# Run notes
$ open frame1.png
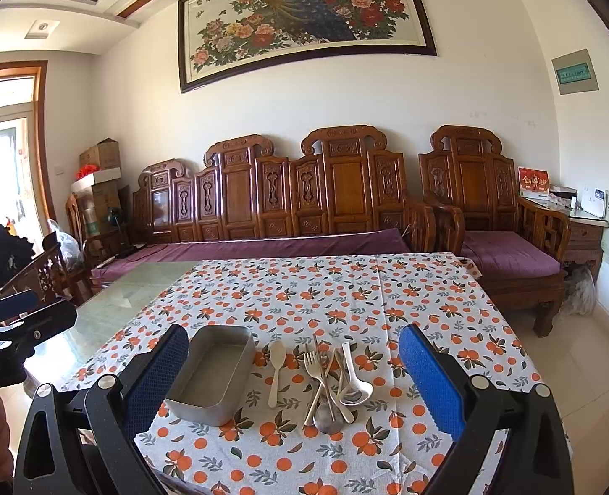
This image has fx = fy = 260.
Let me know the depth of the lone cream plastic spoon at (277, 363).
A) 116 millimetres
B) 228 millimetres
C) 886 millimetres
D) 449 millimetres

D

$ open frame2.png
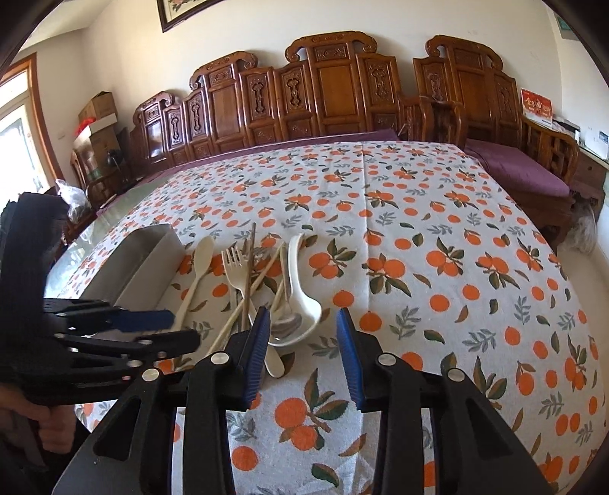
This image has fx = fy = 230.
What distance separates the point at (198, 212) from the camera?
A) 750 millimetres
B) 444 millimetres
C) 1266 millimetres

B

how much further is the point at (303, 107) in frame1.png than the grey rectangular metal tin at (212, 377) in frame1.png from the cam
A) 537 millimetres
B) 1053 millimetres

B

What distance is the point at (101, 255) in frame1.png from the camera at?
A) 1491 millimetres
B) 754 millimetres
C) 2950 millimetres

A

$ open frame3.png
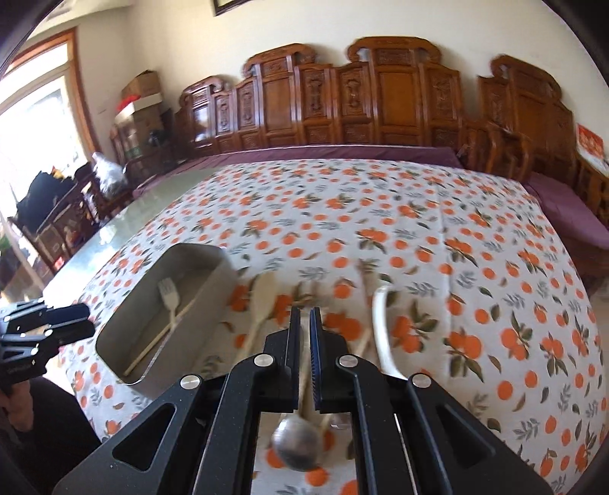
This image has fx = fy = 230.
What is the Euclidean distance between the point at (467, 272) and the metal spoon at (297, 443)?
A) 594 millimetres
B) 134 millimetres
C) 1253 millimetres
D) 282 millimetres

D

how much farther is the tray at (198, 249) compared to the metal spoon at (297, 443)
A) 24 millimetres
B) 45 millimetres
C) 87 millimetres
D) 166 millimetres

D

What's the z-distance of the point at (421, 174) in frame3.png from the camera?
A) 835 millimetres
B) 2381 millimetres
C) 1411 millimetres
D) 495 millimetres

D

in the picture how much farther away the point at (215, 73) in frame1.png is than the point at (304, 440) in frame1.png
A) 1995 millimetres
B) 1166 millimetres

B

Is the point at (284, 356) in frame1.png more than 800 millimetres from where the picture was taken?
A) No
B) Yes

A

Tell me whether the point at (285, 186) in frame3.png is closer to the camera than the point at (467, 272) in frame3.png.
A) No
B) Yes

A

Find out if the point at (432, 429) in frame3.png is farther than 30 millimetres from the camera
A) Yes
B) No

A

